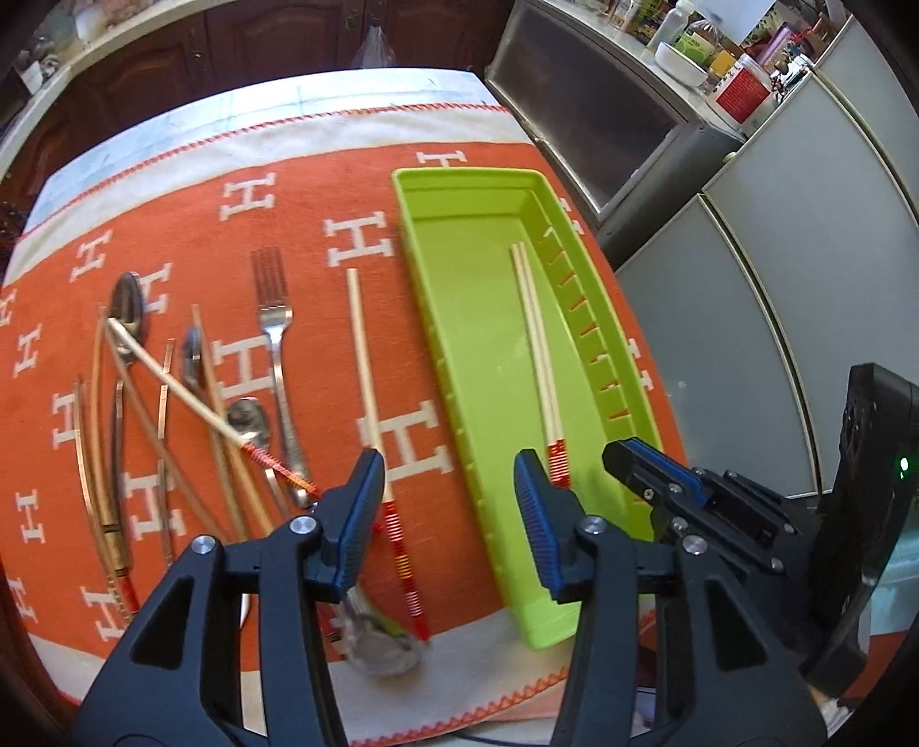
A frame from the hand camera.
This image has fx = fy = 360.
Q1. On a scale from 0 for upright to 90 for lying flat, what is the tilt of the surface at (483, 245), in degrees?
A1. 89

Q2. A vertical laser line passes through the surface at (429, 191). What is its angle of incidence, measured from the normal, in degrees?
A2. 78

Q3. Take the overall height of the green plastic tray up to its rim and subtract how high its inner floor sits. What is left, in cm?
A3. 4.5

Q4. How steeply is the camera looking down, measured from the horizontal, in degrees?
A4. 67

